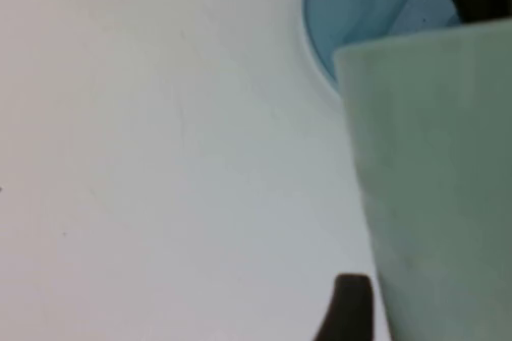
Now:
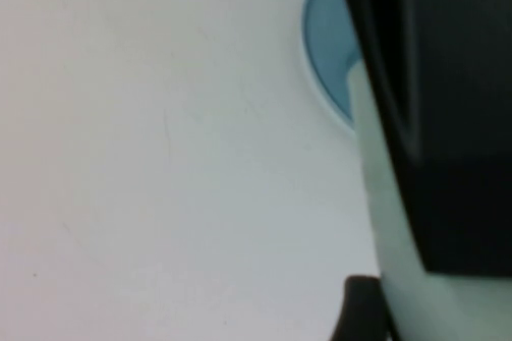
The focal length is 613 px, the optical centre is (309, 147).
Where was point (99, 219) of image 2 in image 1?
[123, 178]
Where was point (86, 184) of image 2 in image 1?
[109, 146]
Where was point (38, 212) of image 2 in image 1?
[66, 171]
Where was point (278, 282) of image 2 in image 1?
[288, 238]
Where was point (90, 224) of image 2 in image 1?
[115, 183]
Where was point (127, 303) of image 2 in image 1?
[152, 255]
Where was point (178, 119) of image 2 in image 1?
[193, 88]
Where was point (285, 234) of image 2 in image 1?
[294, 195]
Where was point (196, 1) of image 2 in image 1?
out of view
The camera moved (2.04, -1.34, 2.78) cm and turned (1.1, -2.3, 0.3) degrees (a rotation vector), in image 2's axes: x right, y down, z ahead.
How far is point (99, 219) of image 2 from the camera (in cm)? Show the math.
Match in image 1: (123, 178)
Lens distortion: small
Corrected for the turn = (123, 178) rotated by (-1.1, 2.3, -0.3) degrees = (150, 190)
Shift in x = 150 - 99 = 51 px
Pixels from centre = 150 - 309 = -159 px
Depth = (focal length * move right - pixels from centre * move ahead) / shift = (613 * 2.04 - (-159) * 2.78) / 51 = (1250.52 - (-442.02)) / 51 = 1692.54 / 51 = 33.2 cm
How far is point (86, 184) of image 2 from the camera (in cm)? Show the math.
Match in image 1: (109, 146)
Lens distortion: small
Corrected for the turn = (109, 146) rotated by (-1.1, 2.3, -0.3) degrees = (136, 159)
Shift in x = 136 - 86 = 50 px
Pixels from centre = 136 - 309 = -173 px
Depth = (focal length * move right - pixels from centre * move ahead) / shift = (613 * 2.04 - (-173) * 2.78) / 50 = (1250.52 - (-480.94)) / 50 = 1731.46 / 50 = 34.6 cm
